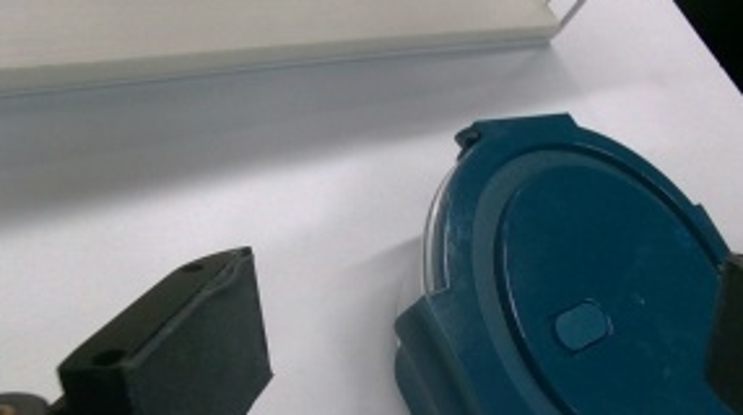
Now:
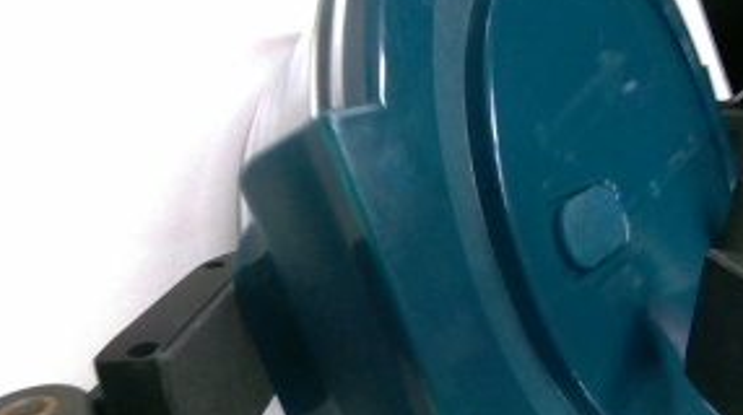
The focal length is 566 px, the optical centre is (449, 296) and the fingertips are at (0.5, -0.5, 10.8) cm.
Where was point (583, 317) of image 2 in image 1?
[582, 379]
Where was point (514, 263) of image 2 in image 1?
[526, 350]
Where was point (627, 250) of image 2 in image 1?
[611, 337]
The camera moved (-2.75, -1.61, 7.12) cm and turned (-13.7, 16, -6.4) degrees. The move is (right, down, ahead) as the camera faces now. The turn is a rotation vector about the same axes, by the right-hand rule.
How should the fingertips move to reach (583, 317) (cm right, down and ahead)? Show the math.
In image 1: (582, 379)
Lens distortion: small
Corrected for the turn = (582, 379) rotated by (13.7, -16, 6.4) degrees = (419, 247)
Shift in x = 419 - 583 = -164 px
Pixels from centre = 419 - 449 = -30 px
Depth = (focal length × move right - pixels from centre × move ahead) / shift = (566 × (-2.75) - (-30) × 7.12) / (-164) = (-1556.5 - (-213.6)) / (-164) = -1342.9 / (-164) = 8.2 cm
Right of the camera = (x - centre x) × depth / focal length = (583 - 449) × 8.2 / 566 = 1.9 cm
Down from the camera = (y - centre y) × depth / focal length = (317 - 296) × 8.2 / 566 = 0.3 cm
From the fingertips = (right, down, depth) - fingertips = (1.9, 0.3, 8.2) - (0.5, -0.5, 10.8) = (1.4, 0.8, -2.6) cm
Would the fingertips close on that exact spot? maybe
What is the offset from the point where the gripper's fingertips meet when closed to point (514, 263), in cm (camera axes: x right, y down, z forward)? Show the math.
In image 1: (526, 350)
Lens distortion: small
Corrected for the turn = (526, 350) rotated by (13.7, -16, 6.4) degrees = (368, 213)
Shift in x = 368 - 514 = -146 px
Pixels from centre = 368 - 449 = -81 px
Depth = (focal length × move right - pixels from centre × move ahead) / shift = (566 × (-2.75) - (-81) × 7.12) / (-146) = (-1556.5 - (-576.72)) / (-146) = -979.78 / (-146) = 6.7 cm
Right of the camera = (x - centre x) × depth / focal length = (514 - 449) × 6.7 / 566 = 0.8 cm
Down from the camera = (y - centre y) × depth / focal length = (263 - 296) × 6.7 / 566 = -0.4 cm
From the fingertips = (right, down, depth) - fingertips = (0.8, -0.4, 6.7) - (0.5, -0.5, 10.8) = (0.3, 0.1, -4.1) cm
Would the fingertips close on that exact spot? maybe
